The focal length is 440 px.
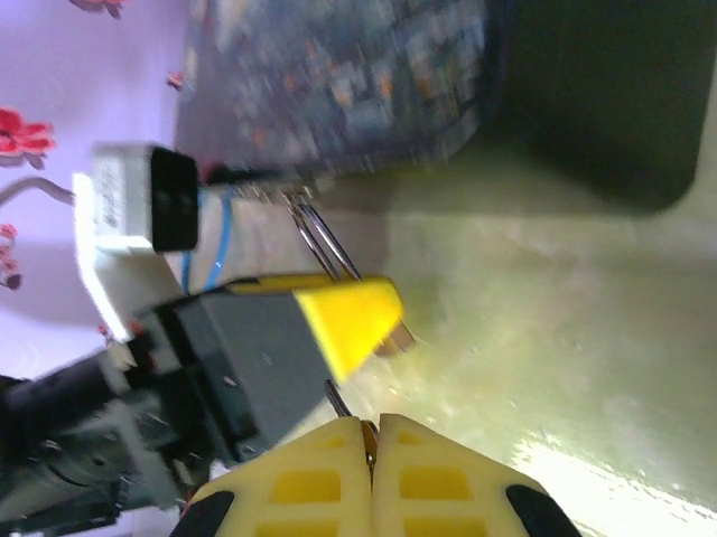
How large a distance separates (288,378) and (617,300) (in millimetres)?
108

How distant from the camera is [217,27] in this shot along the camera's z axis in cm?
20.0

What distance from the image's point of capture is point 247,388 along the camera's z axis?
153 millimetres

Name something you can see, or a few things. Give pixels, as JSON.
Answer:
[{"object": "key", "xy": [335, 395]}, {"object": "padlock", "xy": [393, 338]}]

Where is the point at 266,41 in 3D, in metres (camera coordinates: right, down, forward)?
(-0.032, -0.077, 0.146)

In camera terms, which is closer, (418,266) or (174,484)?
(174,484)

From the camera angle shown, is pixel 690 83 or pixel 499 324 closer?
pixel 690 83

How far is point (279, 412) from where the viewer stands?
15.4 cm

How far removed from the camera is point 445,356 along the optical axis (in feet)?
0.600

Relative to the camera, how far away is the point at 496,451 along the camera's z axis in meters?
0.158

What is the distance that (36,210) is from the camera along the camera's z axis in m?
0.650

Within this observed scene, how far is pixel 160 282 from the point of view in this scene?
18.6cm

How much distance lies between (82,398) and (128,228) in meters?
0.072

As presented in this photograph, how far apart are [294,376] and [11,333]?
69.3 cm

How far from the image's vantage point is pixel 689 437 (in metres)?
0.111

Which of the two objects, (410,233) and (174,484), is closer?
(174,484)

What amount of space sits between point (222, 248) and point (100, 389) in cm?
26.2

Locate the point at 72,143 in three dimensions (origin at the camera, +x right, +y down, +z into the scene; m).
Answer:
(-0.452, -0.196, 0.674)
